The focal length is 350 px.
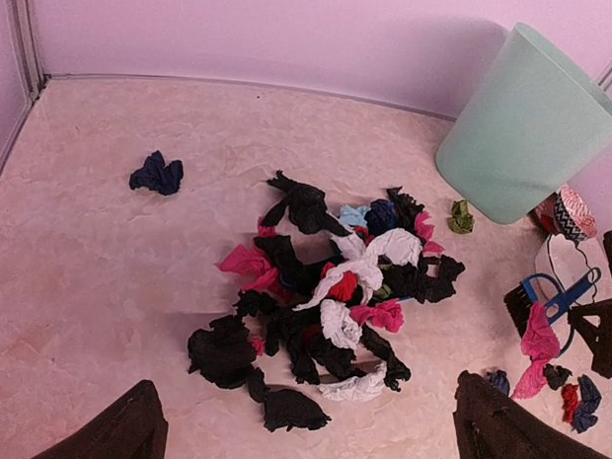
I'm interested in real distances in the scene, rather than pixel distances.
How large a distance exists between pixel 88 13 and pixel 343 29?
39.2 centimetres

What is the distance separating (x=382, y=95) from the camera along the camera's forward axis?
24.10 inches

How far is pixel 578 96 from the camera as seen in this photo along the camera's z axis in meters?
0.304

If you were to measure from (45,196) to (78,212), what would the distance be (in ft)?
0.172

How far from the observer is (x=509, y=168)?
430mm

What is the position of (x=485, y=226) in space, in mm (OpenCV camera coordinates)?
(281, -5, 499)

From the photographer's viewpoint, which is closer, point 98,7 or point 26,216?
point 26,216

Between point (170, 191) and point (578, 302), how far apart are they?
62.5 cm

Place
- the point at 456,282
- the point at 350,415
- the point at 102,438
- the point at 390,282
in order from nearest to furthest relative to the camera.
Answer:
the point at 102,438
the point at 350,415
the point at 390,282
the point at 456,282

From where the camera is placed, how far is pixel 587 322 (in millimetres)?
302

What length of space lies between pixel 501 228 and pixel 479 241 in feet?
0.251

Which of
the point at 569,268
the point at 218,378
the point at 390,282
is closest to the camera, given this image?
the point at 218,378

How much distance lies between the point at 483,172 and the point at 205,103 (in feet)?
1.369

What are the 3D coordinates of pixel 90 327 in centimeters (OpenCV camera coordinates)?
(-19.7, 8.9, 26.9)

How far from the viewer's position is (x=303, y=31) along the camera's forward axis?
477 mm

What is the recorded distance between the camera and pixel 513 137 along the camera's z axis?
0.400m

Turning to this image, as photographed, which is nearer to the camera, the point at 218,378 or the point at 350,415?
the point at 218,378

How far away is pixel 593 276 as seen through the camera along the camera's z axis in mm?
314

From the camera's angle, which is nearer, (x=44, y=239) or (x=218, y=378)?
(x=218, y=378)

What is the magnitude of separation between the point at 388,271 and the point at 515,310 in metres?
0.164

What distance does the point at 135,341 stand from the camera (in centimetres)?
27.7

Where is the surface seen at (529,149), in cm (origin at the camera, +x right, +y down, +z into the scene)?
(29.9, -10.7, 39.3)

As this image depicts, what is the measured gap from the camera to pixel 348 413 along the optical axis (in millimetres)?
296
